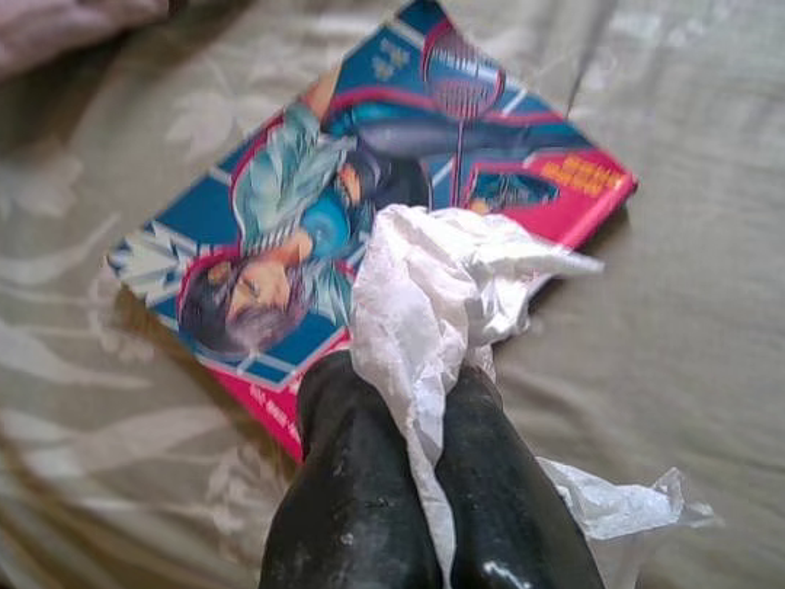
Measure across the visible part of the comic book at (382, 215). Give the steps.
True span ~ 20.8 cm
Edge pixels: (203, 364), (529, 94)
Span in the image = sqrt((529 - 203)**2 + (364 - 94)**2) = 423 px
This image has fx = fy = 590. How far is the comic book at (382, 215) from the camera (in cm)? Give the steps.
Distance = focal length * true span / span in the image = 590 * 20.8 / 423 = 29.0 cm
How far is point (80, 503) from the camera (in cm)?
26.5
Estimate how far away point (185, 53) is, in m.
0.297
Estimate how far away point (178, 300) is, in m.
0.262
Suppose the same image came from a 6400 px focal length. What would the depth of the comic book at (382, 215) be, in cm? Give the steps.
Distance = focal length * true span / span in the image = 6400 * 20.8 / 423 = 314.7 cm
